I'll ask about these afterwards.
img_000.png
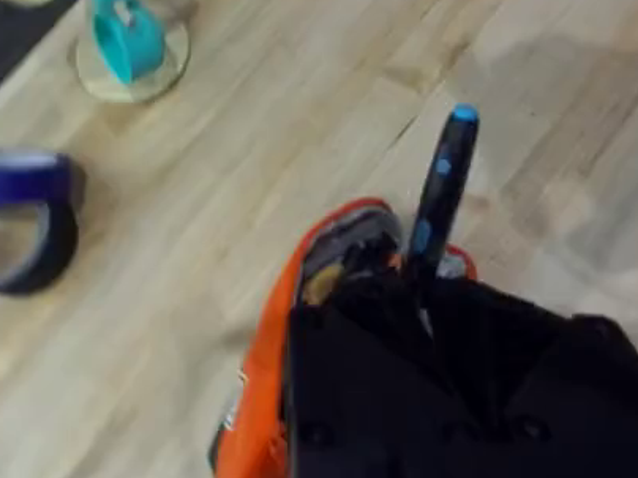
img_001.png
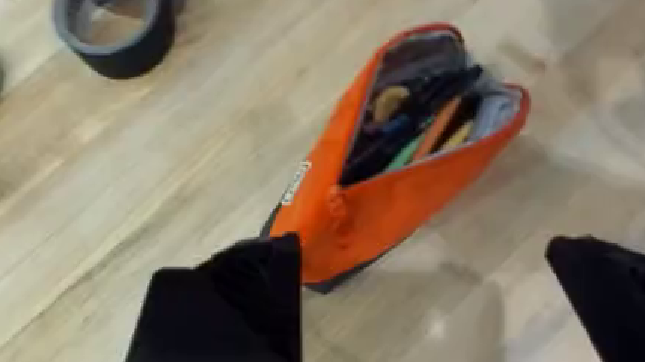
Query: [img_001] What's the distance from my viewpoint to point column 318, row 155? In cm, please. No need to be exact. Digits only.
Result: 40
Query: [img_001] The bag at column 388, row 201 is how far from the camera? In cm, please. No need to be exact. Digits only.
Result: 38
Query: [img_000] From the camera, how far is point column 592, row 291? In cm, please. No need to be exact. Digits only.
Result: 44
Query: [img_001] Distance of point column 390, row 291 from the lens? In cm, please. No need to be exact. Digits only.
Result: 44
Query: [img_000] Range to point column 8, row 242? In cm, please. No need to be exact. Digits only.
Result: 46
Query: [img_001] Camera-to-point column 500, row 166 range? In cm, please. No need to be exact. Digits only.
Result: 46
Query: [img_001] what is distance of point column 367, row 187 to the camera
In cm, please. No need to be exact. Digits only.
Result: 36
